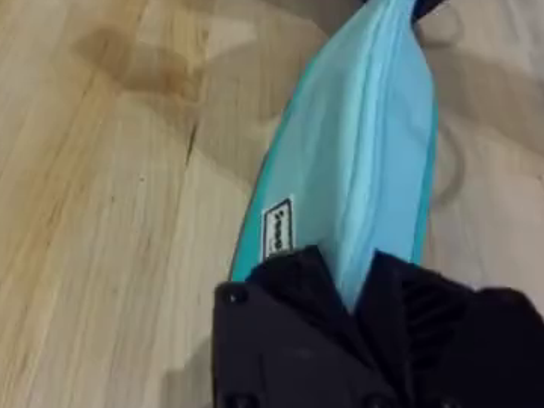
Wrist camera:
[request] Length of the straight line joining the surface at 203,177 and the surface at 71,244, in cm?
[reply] About 7.9cm, straight-line.
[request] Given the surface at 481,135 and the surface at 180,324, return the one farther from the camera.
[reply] The surface at 481,135 lies farther out.
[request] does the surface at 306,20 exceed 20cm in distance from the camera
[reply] Yes.
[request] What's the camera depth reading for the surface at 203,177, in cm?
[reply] The depth is 29.4cm.
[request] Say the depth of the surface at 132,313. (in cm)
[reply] About 24.0cm.
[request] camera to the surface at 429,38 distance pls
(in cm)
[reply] Looks like 41.3cm.
